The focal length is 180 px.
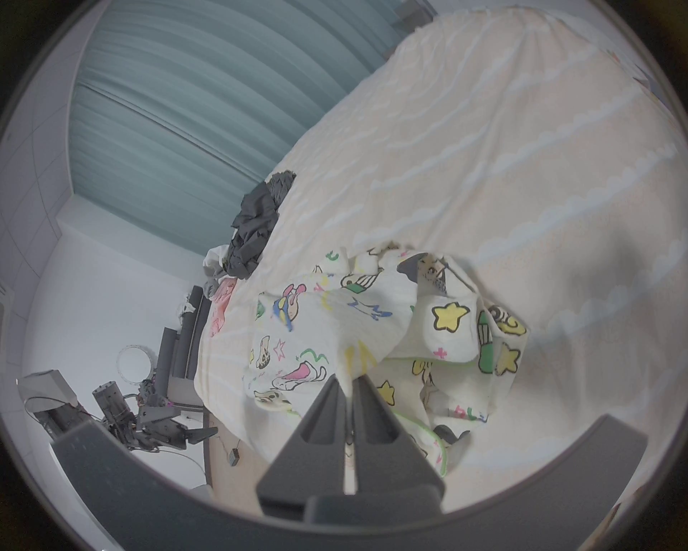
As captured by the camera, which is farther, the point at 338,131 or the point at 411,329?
the point at 338,131

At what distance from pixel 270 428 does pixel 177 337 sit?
8.445ft

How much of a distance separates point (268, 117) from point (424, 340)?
5.383ft

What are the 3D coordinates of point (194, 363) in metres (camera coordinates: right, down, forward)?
(-1.807, 1.062, 1.741)

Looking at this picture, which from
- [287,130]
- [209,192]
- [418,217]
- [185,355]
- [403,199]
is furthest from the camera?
[185,355]

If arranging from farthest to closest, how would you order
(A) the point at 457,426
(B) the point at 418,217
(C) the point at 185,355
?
(C) the point at 185,355 > (B) the point at 418,217 > (A) the point at 457,426

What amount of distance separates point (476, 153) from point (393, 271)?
0.175 meters

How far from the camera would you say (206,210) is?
165.5 centimetres

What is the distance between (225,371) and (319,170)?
2.141 feet

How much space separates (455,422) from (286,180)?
771 millimetres

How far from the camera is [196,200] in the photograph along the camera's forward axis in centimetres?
152.6

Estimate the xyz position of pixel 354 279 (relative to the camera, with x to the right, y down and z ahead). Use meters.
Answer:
(0.009, 0.003, 0.149)

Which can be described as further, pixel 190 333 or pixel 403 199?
pixel 190 333

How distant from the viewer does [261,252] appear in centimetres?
55.5

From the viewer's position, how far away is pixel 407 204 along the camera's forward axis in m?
0.209

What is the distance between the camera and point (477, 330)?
0.095 m

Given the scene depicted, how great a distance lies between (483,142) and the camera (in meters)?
0.146

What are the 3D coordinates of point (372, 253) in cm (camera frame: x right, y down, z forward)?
(2.7, -2.1, 17.0)

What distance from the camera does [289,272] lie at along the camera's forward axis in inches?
14.25

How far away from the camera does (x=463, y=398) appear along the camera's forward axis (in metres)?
0.093

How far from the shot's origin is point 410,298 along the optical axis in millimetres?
106

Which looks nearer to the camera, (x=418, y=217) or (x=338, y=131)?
(x=418, y=217)

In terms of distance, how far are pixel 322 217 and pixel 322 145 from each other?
42.6cm
